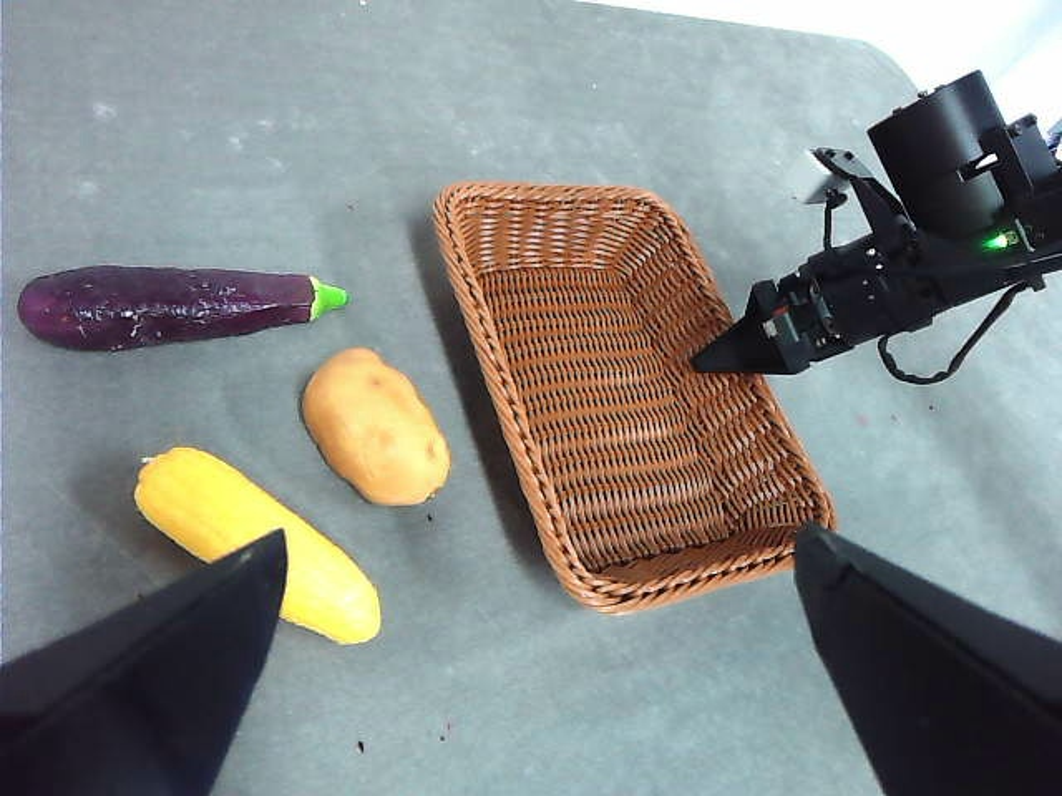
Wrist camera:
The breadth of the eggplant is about 40 mm.
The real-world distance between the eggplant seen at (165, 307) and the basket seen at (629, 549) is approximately 298 mm.
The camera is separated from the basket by 462 mm.
